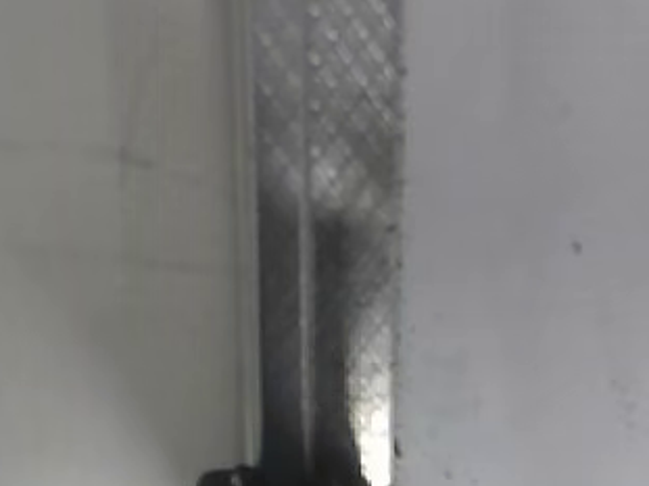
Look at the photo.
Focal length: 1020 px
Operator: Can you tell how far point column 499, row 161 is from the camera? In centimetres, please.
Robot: Point column 499, row 161 sits about 11.3 cm away.
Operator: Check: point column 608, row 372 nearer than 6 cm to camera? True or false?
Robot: false
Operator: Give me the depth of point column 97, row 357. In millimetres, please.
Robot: That's 113 mm.
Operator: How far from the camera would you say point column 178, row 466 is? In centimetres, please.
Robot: Looks like 11.8 cm.
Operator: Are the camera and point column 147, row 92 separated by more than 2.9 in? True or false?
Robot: true
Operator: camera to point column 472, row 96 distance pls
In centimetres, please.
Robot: Its depth is about 11.1 cm.
